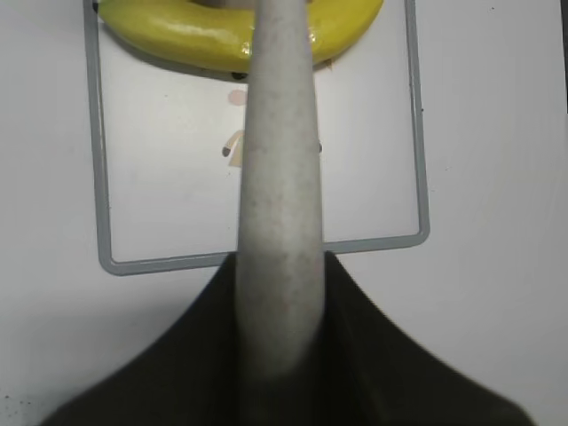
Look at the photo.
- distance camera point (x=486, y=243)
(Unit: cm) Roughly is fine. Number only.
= 32
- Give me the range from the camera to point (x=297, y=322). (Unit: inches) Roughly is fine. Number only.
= 3
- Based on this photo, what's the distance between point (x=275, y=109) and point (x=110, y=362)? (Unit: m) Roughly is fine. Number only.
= 0.25
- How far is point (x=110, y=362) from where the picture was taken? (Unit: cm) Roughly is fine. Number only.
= 28
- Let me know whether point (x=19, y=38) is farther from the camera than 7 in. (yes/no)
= yes
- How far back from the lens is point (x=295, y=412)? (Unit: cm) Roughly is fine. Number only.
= 9
